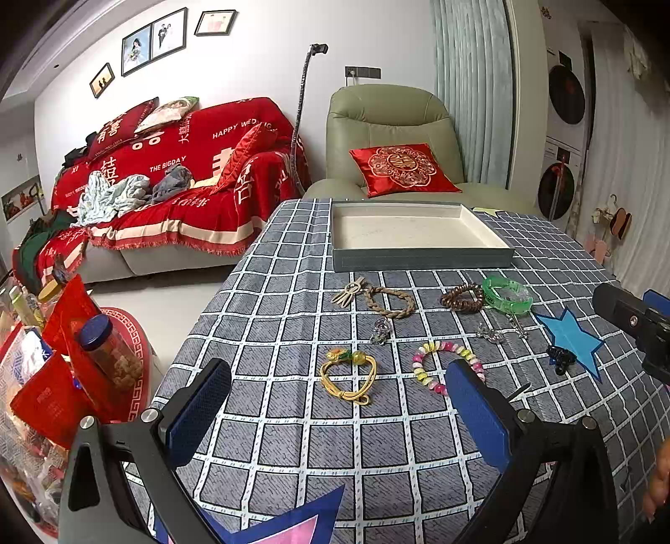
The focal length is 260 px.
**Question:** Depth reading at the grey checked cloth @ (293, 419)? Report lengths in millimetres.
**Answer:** 185

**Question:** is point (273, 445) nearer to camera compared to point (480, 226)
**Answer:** Yes

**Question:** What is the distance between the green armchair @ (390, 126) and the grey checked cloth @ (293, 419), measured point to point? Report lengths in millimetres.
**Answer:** 1457

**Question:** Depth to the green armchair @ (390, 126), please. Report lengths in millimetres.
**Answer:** 1206

